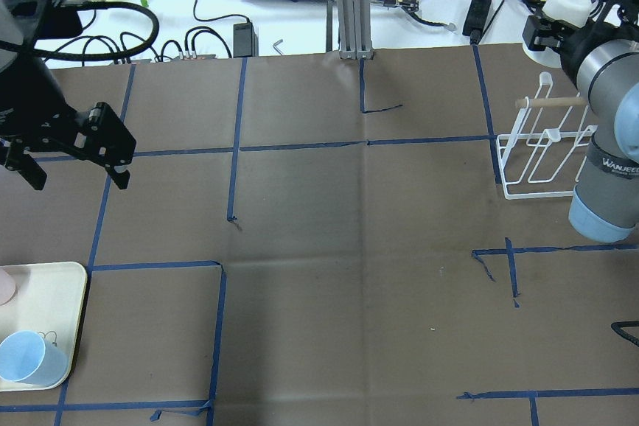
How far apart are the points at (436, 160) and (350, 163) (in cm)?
16.0
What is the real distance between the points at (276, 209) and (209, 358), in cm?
28.9
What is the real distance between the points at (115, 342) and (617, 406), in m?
0.79
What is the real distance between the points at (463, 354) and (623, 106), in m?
0.43
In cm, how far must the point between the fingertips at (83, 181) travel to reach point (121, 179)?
5.1
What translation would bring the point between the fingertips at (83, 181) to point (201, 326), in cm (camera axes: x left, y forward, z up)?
-4.1, 29.1, -19.2
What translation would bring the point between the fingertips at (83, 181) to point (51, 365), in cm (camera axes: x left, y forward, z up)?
16.3, 21.9, -24.1
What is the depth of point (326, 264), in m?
0.88
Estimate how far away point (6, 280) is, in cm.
85.7
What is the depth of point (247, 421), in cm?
78.0
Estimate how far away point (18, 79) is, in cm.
40.6
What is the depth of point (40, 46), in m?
1.25
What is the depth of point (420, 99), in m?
1.02
